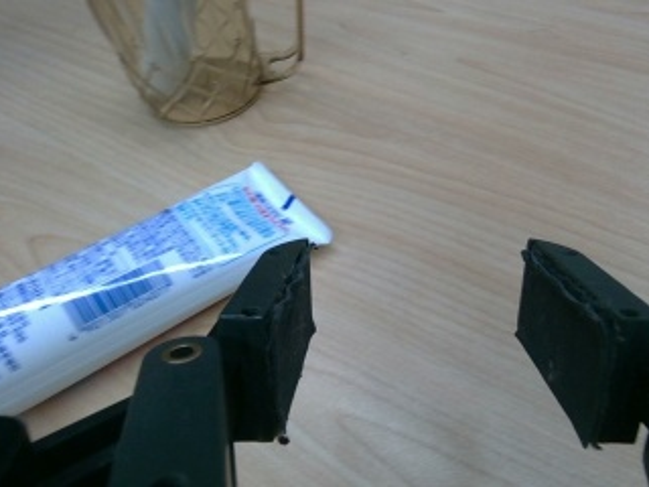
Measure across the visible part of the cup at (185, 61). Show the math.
Physical span ≈ 10.1 cm
Opposite edges: (120, 61), (299, 61)
Span in the image = 299 − 120 = 179 px
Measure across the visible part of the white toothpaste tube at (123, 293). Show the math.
Physical span ≈ 3.9 cm
Opposite edges: (98, 243), (146, 339)
Span in the image = √((146 − 98)² + (339 − 243)²) = 107 px
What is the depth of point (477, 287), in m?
0.18
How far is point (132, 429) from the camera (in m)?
0.05
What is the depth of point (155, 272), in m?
0.16
